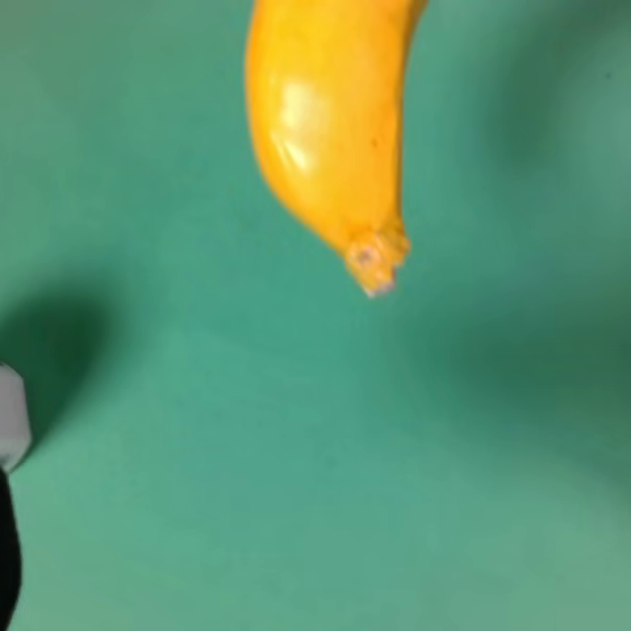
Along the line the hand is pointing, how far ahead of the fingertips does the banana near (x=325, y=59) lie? about 0.047 m
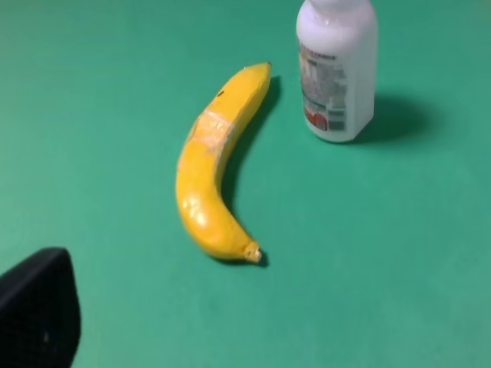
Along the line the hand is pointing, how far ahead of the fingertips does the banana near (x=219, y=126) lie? about 0.314 m
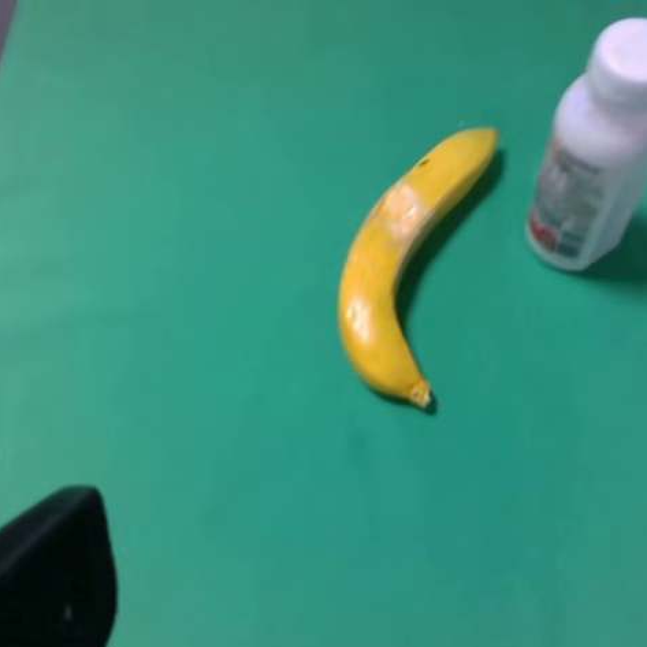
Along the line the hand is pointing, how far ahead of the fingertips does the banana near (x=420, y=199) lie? about 0.360 m
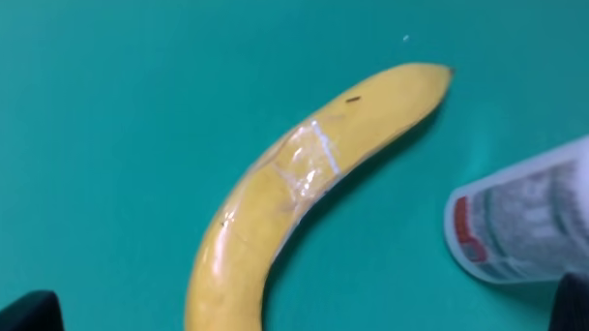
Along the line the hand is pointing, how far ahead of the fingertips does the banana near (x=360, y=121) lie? about 0.143 m
